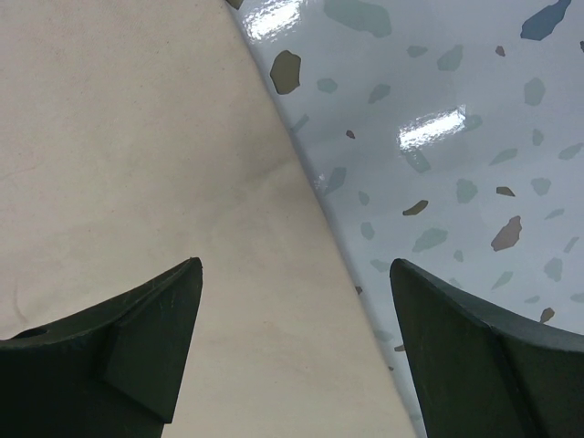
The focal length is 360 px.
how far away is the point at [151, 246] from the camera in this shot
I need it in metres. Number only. 0.212
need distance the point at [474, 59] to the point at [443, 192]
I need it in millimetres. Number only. 64
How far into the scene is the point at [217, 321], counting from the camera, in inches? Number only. 9.4
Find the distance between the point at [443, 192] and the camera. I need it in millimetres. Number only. 187
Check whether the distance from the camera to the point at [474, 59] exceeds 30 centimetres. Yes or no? no
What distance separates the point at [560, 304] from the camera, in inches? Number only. 8.5
